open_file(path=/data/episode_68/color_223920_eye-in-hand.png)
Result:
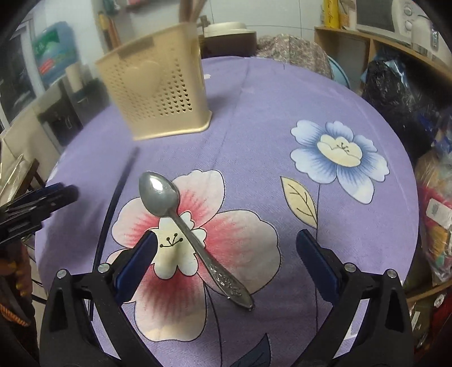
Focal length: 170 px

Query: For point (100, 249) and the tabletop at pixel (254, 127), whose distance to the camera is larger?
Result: The tabletop at pixel (254, 127) is deeper.
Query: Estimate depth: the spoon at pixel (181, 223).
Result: It's about 15.1 cm away.
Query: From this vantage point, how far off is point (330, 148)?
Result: It's roughly 18.6 cm from the lens.
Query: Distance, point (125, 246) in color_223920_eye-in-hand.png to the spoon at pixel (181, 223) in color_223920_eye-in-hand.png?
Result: Around 6.5 cm.
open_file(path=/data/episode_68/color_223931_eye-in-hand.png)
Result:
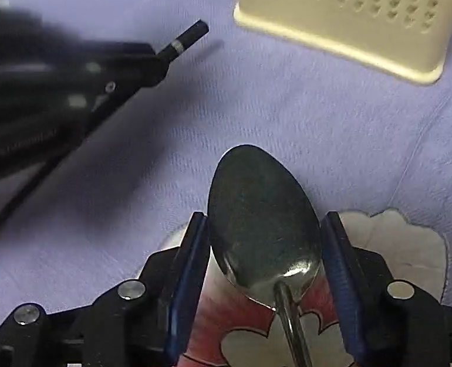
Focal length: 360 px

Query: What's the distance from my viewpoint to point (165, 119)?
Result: About 19.0 cm.
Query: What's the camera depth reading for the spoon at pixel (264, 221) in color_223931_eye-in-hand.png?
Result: Around 11.8 cm.
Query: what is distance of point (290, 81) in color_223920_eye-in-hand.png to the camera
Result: That's 33.6 cm.
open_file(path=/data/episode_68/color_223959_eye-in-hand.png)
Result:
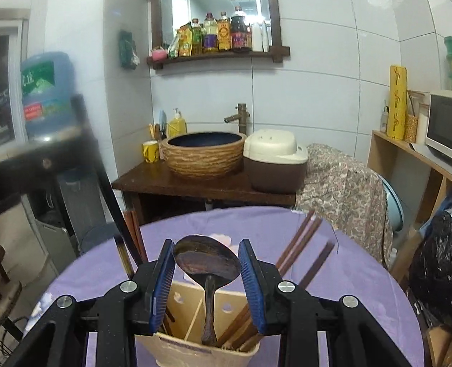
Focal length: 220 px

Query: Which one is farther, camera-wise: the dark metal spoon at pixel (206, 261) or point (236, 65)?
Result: Point (236, 65), by depth.
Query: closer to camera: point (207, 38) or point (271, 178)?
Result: Pretty sure it's point (271, 178).
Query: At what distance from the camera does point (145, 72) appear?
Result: It's roughly 107.4 cm from the lens.
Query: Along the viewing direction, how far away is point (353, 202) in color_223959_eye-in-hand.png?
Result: About 72.1 cm.
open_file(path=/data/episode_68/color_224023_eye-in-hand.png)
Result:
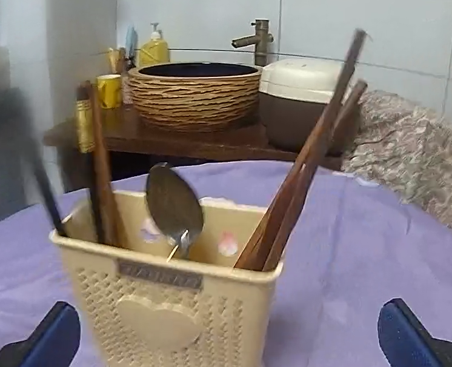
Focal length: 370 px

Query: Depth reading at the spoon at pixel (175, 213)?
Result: 22.8 cm, roughly.
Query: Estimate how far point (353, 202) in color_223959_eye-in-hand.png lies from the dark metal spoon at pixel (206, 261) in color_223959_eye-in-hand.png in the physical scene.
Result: 78.4 cm or so.
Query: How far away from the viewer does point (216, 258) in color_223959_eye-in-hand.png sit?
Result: It's roughly 10.8 cm from the lens.
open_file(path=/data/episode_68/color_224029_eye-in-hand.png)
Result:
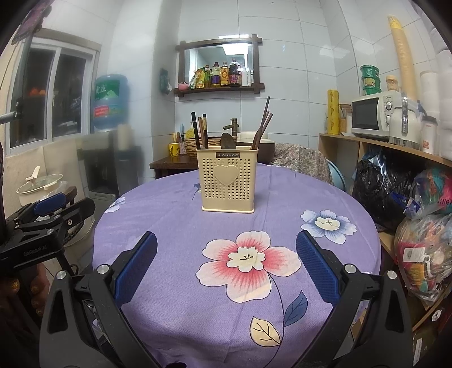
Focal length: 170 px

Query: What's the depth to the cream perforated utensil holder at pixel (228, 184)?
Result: Somewhere near 40.4 cm.
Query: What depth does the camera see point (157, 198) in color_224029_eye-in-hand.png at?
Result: Looks like 50.2 cm.
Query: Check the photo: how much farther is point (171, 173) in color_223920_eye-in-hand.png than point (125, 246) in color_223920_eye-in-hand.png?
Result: It's 5.5 cm deeper.
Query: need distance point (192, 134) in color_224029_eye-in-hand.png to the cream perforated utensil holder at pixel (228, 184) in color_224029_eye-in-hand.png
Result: Estimated: 111.6 cm.
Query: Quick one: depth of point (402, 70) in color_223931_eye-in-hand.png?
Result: About 17.1 cm from the camera.
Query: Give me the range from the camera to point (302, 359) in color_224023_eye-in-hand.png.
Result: Looks like 30.8 cm.
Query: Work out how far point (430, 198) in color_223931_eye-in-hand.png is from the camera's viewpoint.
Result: I'd say 14.5 cm.
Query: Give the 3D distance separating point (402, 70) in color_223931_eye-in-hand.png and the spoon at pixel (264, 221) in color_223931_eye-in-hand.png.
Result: The distance is about 12.2 cm.
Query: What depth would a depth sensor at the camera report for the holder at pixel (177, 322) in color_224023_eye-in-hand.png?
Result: It's about 21.5 cm away.
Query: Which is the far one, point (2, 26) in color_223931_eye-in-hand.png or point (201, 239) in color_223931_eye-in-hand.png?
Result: Point (2, 26) in color_223931_eye-in-hand.png is the farther one.
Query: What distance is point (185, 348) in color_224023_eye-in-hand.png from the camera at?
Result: Roughly 22.8 cm from the viewpoint.
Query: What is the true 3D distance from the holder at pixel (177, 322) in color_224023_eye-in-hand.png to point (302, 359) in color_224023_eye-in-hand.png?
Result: About 15.5 cm.
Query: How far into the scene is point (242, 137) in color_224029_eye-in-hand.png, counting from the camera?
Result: Estimated at 98.3 cm.
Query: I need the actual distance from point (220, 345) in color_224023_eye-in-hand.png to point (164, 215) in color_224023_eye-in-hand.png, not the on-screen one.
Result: ~8.9 cm
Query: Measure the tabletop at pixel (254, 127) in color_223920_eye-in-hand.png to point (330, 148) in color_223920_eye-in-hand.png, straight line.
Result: roughly 10.6 cm
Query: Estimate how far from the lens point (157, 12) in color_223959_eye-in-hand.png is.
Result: About 94.6 cm from the camera.
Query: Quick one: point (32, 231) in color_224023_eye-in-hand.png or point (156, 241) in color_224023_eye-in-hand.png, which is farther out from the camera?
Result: Point (32, 231) in color_224023_eye-in-hand.png is the farther one.
